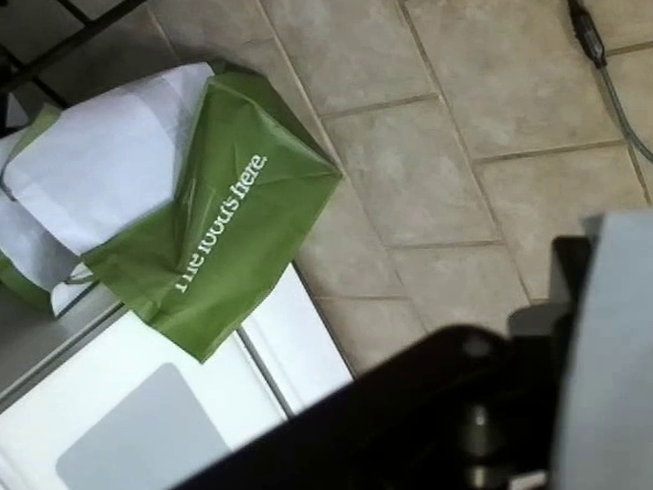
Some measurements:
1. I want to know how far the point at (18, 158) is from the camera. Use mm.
1404 millimetres
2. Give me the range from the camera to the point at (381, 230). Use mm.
1673 millimetres
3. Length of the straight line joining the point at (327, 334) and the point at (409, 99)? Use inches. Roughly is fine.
29 inches
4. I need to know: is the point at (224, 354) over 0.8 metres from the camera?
yes
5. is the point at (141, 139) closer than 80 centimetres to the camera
no
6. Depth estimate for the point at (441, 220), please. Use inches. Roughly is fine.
61 inches
